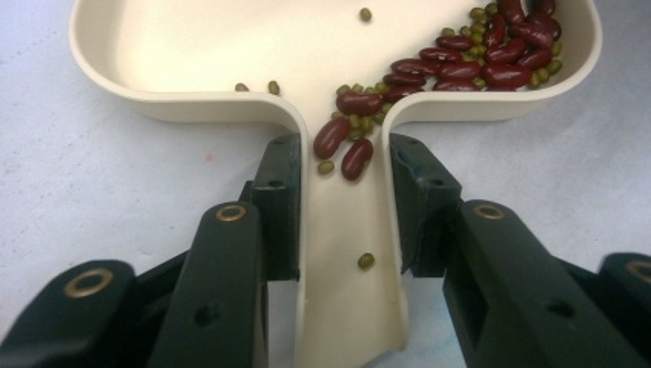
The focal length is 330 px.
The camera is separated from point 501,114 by 10.5 cm.
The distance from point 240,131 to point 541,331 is 10.5 cm.
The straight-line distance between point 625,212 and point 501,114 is 5.8 cm.
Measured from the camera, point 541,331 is 4.1 cm away.
